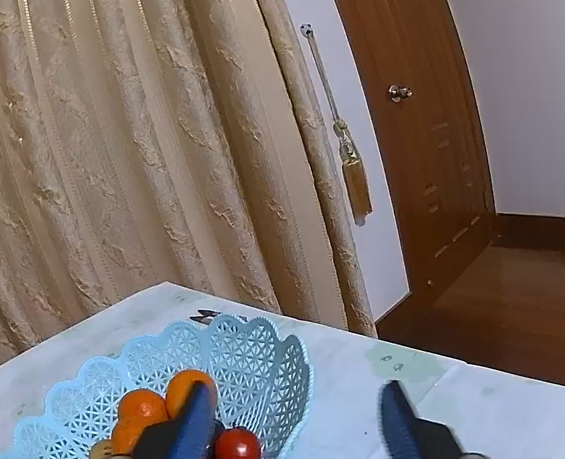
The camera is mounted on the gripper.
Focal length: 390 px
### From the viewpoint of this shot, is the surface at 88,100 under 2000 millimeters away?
Yes.

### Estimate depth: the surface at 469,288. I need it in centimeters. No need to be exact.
181 centimeters.

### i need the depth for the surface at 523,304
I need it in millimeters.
1528 millimeters.

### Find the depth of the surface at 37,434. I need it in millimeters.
211 millimeters.

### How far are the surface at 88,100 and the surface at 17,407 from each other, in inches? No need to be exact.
26 inches.

